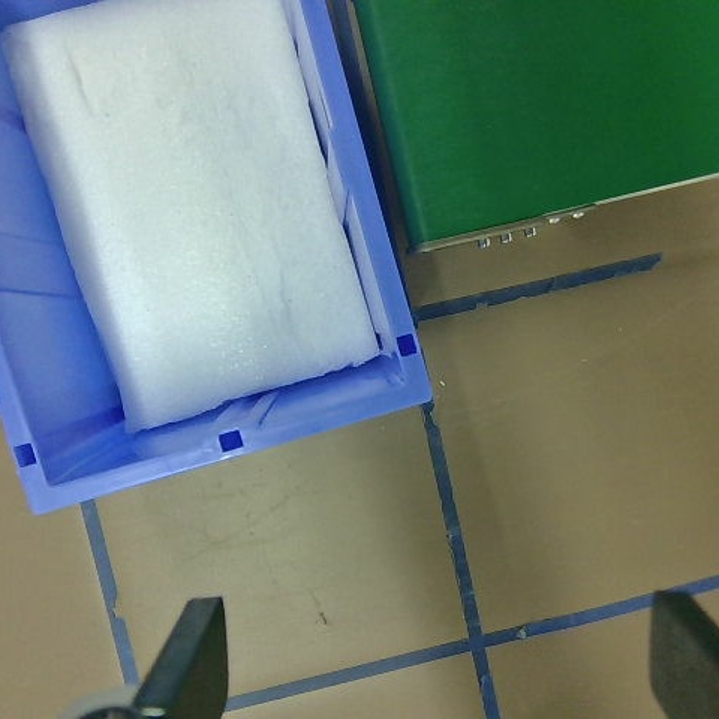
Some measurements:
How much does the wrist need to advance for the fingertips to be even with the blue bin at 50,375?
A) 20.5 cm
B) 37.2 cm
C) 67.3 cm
A)
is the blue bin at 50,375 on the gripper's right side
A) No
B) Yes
A)
